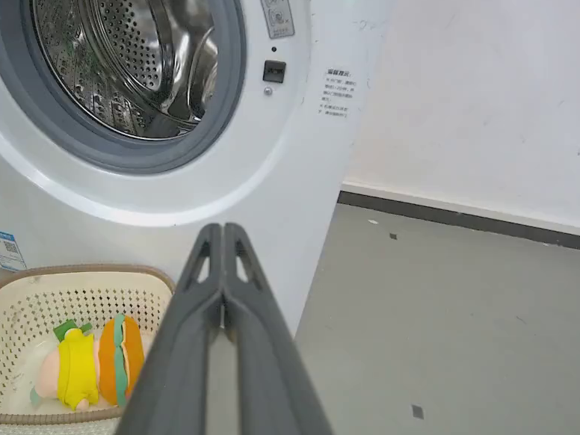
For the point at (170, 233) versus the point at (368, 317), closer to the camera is the point at (170, 233).
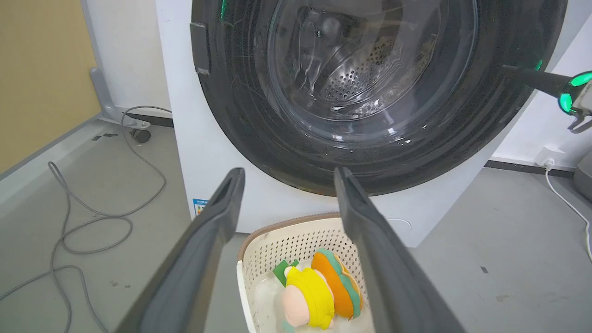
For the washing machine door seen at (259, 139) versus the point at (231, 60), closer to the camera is the point at (231, 60).
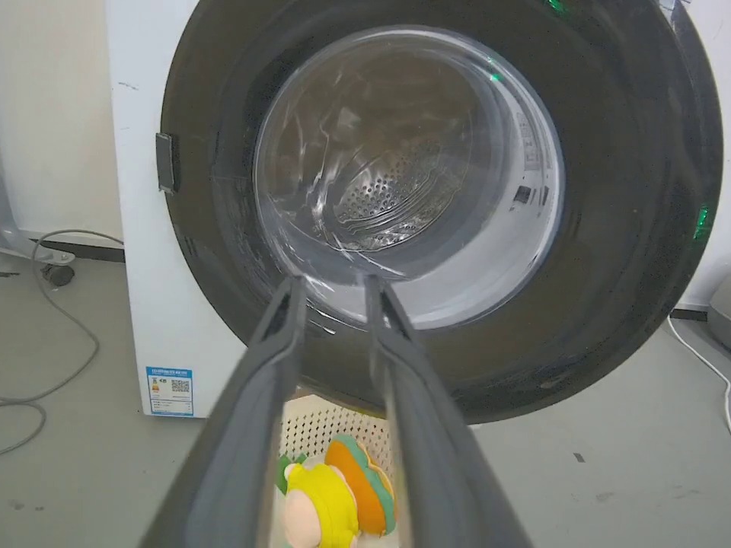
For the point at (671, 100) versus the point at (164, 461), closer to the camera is the point at (671, 100).
